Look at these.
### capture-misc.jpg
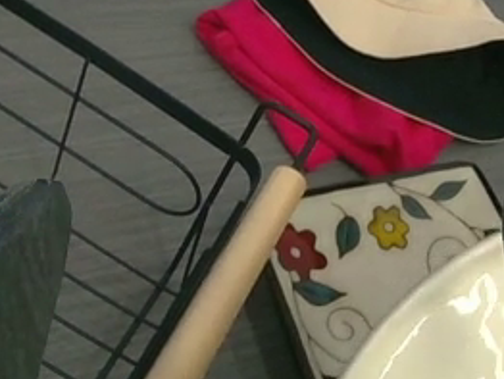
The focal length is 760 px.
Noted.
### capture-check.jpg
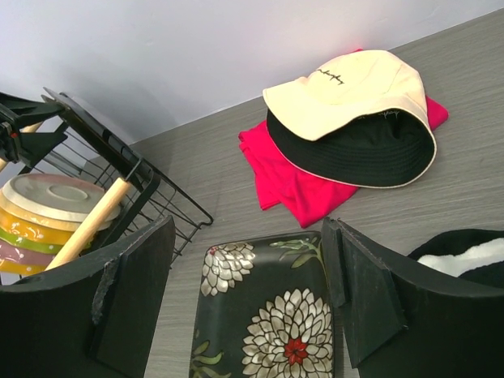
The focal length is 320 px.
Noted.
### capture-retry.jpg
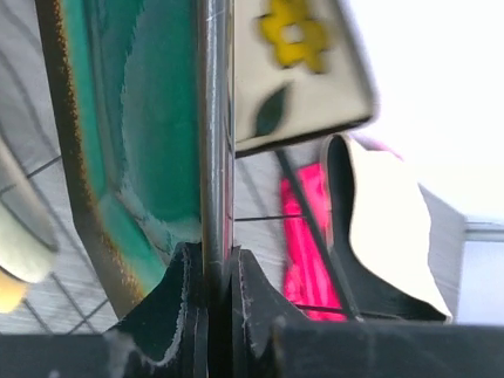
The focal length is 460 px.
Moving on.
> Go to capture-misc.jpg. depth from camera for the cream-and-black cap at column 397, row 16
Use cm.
roughly 67.5 cm
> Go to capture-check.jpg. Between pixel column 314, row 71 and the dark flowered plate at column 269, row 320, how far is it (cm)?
roughly 39.2 cm
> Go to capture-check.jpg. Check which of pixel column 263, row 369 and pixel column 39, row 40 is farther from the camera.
pixel column 39, row 40
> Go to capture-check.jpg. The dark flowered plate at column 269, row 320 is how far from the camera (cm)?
roughly 40.2 cm
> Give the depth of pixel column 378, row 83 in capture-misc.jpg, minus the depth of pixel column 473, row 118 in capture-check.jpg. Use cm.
25.1 cm
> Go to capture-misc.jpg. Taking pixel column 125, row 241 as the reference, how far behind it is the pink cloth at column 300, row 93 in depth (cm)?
roughly 9.2 cm
